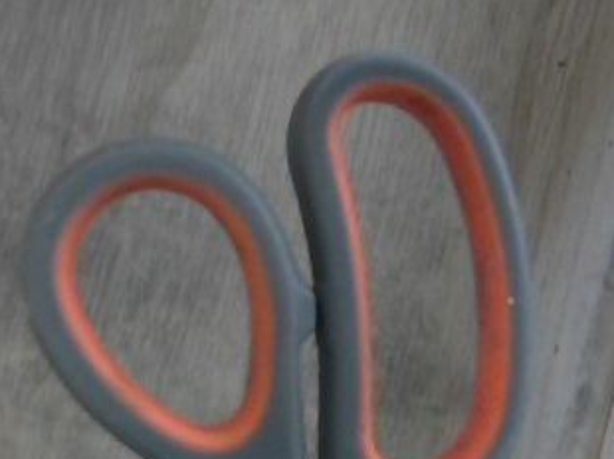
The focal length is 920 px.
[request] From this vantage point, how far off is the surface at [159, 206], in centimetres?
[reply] about 23.0 cm
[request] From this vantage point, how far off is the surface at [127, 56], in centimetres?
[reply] about 23.1 cm
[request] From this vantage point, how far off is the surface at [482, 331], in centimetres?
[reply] about 15.8 cm
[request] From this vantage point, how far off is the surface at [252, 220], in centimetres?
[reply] about 14.3 cm
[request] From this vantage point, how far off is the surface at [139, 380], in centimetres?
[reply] about 22.6 cm
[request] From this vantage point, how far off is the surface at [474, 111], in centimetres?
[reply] about 15.5 cm
